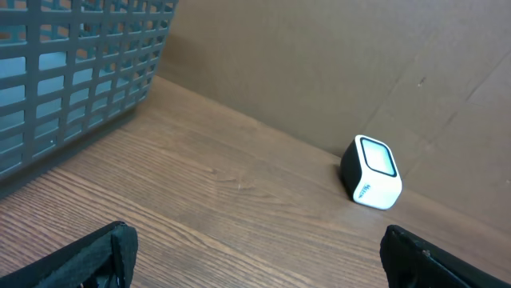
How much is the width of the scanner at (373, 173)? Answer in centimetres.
12.0 cm

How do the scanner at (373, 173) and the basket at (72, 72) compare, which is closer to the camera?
the basket

